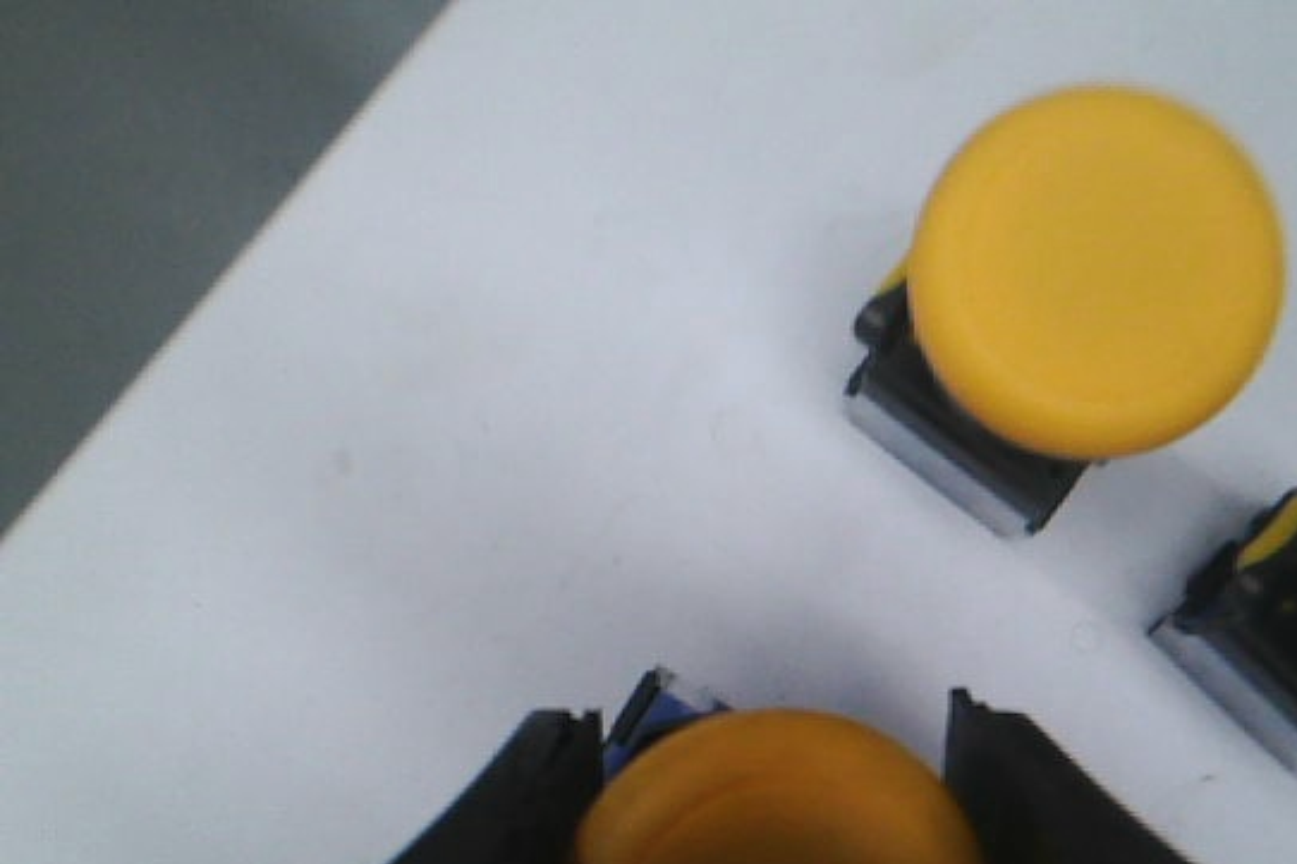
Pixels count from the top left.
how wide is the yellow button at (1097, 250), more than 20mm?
Yes.
